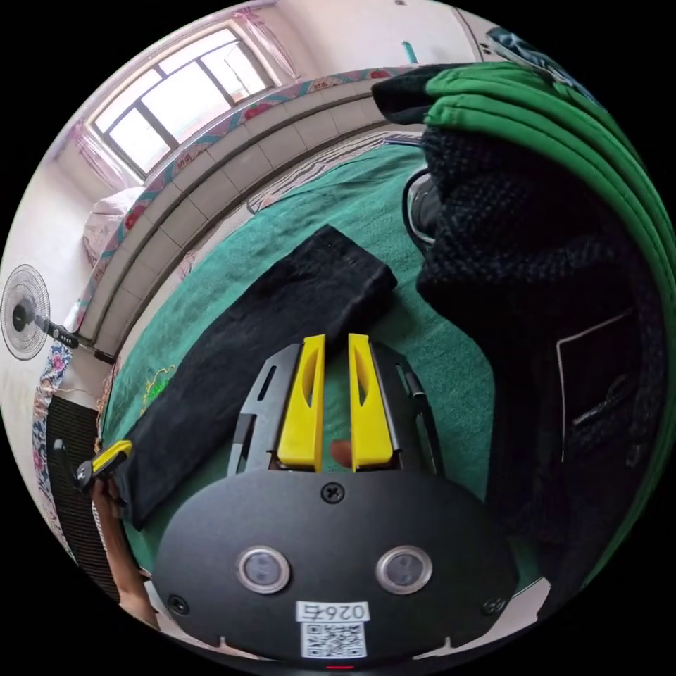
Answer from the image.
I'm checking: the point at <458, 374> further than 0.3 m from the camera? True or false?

false

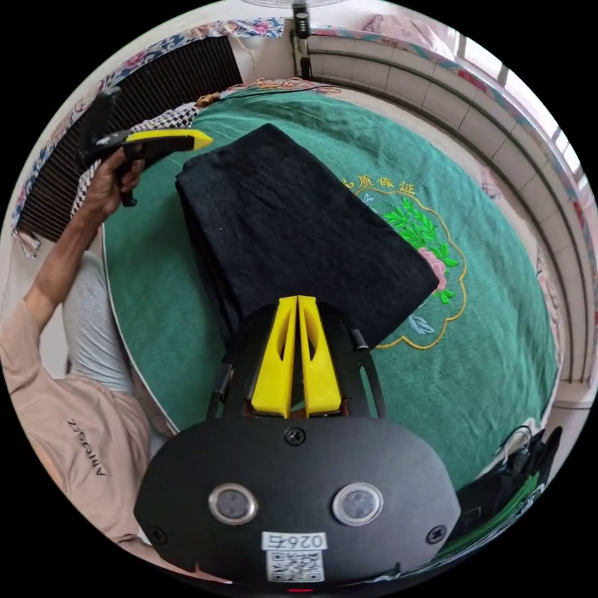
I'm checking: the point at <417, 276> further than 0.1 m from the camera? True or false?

true

